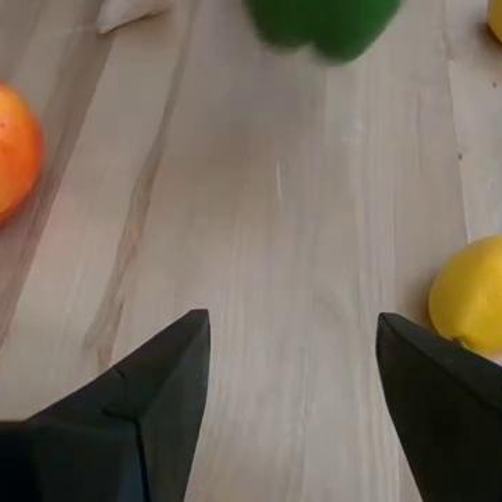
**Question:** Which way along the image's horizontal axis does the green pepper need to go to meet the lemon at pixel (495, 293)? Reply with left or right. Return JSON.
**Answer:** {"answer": "right"}

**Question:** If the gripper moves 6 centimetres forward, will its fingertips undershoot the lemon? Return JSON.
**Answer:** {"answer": true}

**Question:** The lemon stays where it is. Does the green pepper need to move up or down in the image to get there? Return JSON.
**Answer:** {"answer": "down"}

